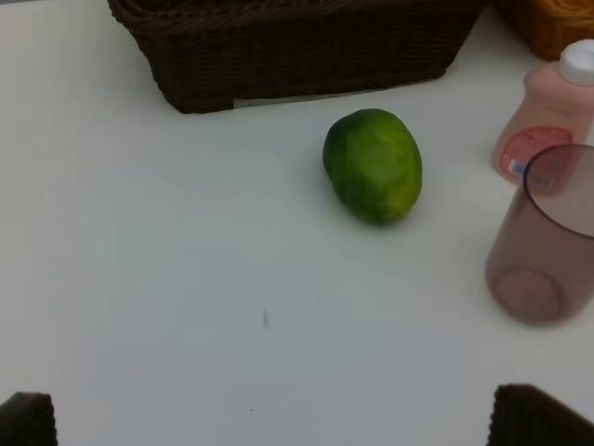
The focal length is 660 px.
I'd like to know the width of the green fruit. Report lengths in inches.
Around 2.5 inches.

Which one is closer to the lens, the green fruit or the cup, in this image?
The cup.

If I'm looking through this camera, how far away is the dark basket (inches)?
Around 18.9 inches.

